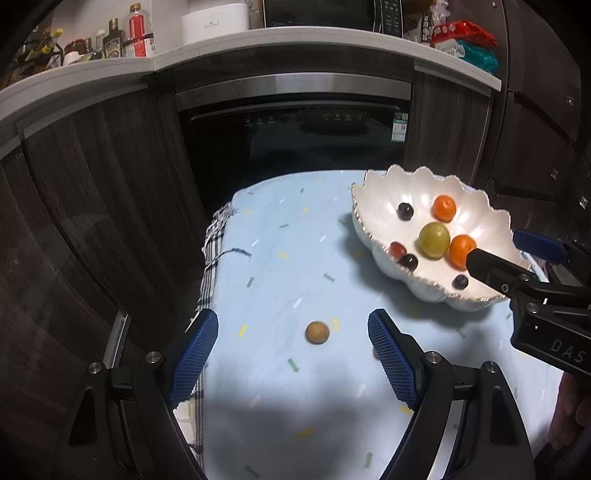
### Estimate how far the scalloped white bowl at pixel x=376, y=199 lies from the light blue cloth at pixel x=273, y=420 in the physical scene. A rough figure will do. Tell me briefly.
Roughly 322 millimeters in a straight line.

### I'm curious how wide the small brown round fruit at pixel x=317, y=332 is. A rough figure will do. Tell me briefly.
Close to 23 millimeters.

